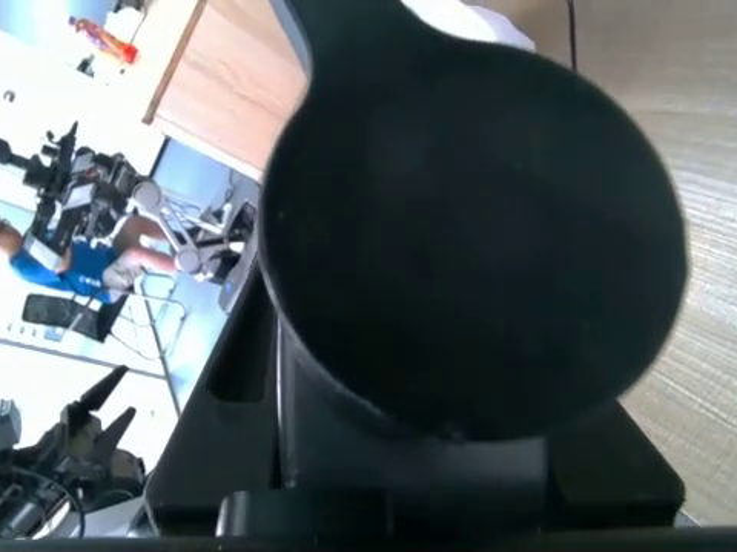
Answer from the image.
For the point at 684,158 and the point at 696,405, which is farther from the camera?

the point at 684,158

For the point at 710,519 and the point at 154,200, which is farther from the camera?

the point at 154,200

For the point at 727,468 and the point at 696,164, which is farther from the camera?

the point at 696,164

